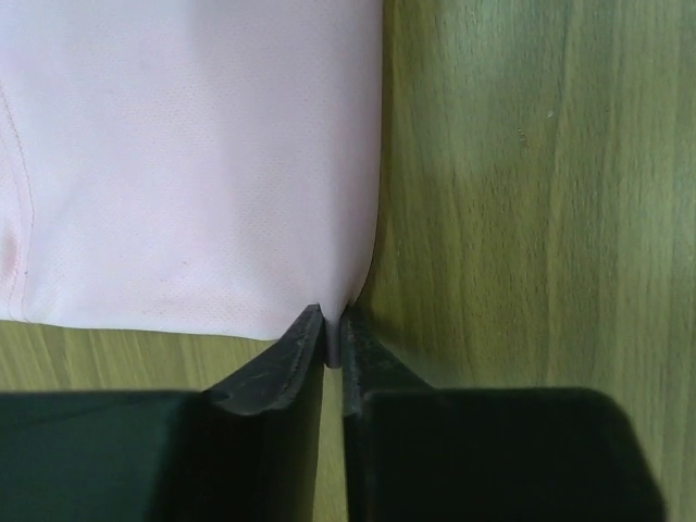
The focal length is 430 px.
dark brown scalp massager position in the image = not in frame
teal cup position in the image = not found
the pink t-shirt seen at x=196, y=163 z distance from camera (m) = 0.151
